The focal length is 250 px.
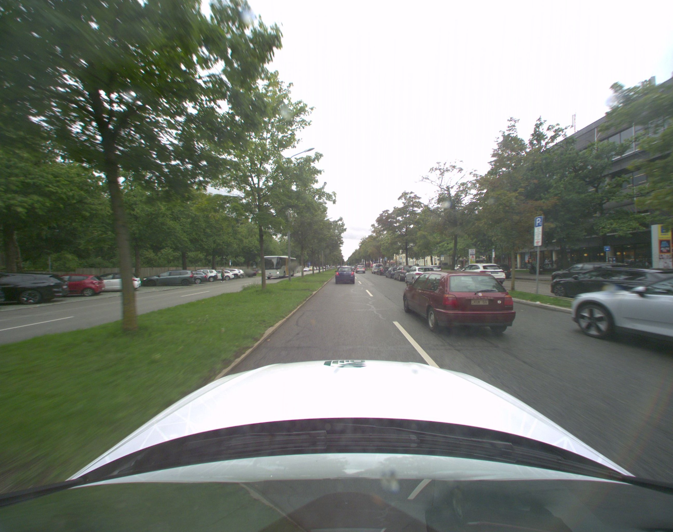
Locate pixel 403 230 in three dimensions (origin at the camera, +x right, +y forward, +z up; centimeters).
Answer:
(794, 3220, 428)

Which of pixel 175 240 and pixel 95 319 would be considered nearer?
pixel 95 319

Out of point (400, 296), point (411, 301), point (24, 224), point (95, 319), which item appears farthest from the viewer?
point (24, 224)

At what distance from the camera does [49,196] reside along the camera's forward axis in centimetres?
1576

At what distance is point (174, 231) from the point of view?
1059 inches

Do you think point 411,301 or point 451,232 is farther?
point 451,232

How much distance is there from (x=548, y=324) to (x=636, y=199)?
4204mm

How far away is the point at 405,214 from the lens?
32753mm

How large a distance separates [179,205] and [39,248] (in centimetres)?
4556

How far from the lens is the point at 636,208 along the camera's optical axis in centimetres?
682

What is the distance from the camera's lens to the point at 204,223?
3266 cm

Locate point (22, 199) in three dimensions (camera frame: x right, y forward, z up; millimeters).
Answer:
(-17594, 13909, 3552)

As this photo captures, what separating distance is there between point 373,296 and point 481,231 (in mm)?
9553

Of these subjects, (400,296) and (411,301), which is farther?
(400,296)

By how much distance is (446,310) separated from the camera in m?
4.96

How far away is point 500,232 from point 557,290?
3.55 m

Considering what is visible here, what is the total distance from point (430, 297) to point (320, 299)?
256 inches

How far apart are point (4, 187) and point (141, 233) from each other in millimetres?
12851

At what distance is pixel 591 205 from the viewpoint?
2408cm

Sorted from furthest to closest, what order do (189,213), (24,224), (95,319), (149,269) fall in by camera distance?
(149,269) → (189,213) → (24,224) → (95,319)

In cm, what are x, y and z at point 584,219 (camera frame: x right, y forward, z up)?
(2501, 2588, 457)

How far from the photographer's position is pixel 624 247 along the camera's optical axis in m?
30.4

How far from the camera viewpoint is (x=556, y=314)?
25.8ft
